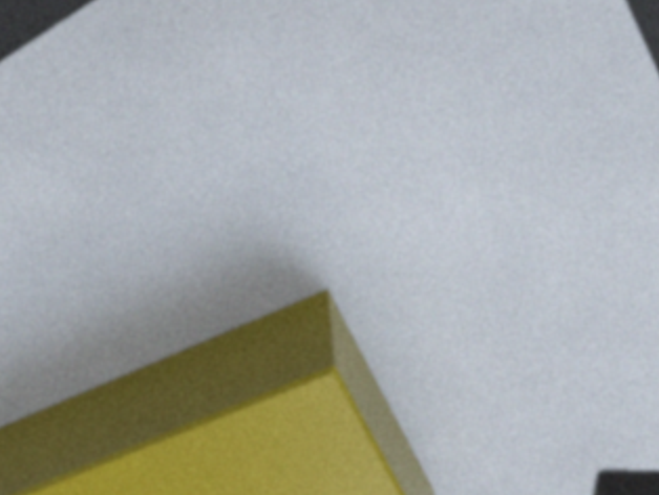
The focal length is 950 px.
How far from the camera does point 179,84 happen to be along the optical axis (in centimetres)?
16.1

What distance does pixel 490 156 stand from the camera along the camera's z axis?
169 millimetres

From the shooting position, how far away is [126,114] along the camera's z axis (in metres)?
0.163

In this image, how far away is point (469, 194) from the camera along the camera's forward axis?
17.2 cm

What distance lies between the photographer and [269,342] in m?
0.169

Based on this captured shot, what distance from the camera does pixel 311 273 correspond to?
0.177 m
